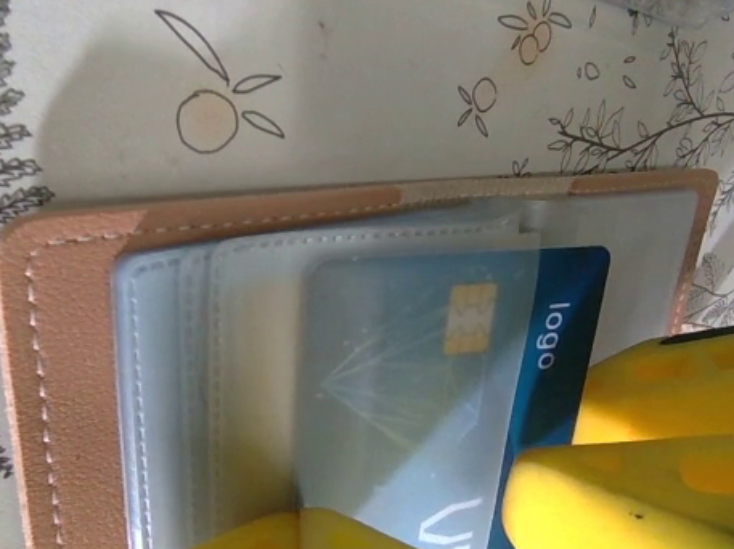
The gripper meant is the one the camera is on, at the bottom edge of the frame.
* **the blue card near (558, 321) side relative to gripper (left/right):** Right.
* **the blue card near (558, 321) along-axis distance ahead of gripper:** 3 centimetres.
